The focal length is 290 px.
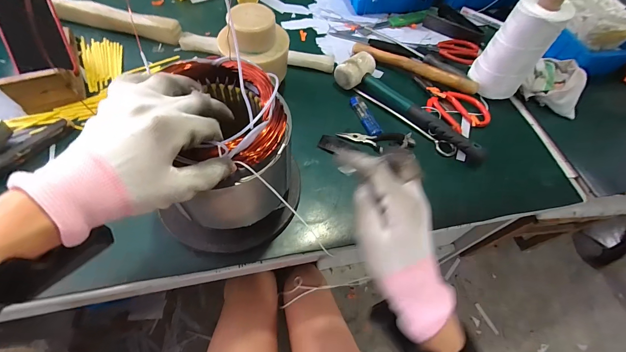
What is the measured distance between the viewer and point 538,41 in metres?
0.440

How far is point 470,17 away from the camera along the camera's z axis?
64.1cm

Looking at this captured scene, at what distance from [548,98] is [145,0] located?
828mm

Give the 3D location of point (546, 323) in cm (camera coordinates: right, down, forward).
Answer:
(82.6, 52.2, 102.2)

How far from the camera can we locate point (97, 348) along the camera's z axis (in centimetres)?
86.3

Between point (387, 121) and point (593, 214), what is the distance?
63.4 cm

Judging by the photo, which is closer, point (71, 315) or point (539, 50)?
point (539, 50)

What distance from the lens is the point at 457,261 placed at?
3.622 feet

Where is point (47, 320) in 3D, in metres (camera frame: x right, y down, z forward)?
(-0.800, 0.435, 0.870)

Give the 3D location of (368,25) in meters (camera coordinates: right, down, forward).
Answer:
(0.120, -0.325, 0.626)

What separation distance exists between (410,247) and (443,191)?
0.253 m

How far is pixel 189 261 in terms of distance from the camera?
0.366 meters

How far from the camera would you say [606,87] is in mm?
606

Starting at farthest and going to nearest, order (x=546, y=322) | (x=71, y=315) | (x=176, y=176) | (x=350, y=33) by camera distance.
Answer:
(x=546, y=322) > (x=71, y=315) > (x=350, y=33) > (x=176, y=176)

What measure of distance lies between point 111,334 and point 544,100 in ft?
4.141

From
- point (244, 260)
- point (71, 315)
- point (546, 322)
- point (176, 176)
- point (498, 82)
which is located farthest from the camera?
point (546, 322)

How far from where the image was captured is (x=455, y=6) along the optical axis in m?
0.641

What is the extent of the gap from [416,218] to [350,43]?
1.559 feet

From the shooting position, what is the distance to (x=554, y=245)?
41.15 inches

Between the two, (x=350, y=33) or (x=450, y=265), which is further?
(x=450, y=265)

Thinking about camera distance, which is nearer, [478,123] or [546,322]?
[478,123]

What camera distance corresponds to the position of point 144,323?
0.924m

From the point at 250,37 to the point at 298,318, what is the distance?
1.609 ft
